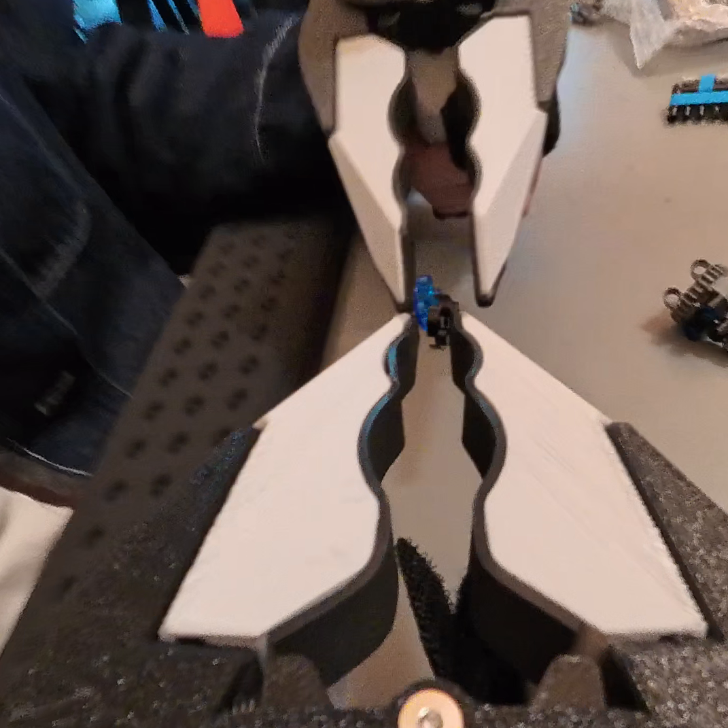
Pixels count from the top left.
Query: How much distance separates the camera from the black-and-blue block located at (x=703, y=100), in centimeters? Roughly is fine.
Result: 31 centimeters
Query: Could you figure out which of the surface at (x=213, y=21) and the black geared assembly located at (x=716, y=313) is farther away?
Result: The surface at (x=213, y=21)
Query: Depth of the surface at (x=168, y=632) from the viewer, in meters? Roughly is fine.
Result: 0.07 meters
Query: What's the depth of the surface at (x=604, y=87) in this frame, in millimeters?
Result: 384 millimeters
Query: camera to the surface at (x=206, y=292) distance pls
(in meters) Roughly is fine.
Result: 0.34 meters
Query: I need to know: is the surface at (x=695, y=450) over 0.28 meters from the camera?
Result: Nope
